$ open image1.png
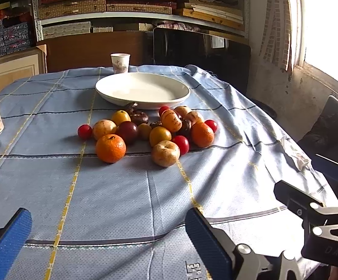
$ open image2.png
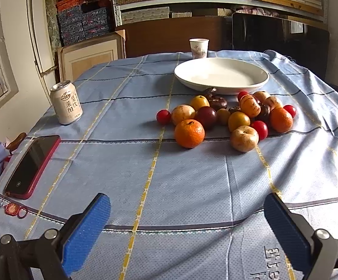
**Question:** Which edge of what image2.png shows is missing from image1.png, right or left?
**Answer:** left

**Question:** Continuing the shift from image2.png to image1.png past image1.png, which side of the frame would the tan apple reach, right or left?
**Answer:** left

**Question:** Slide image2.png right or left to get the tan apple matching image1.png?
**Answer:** left

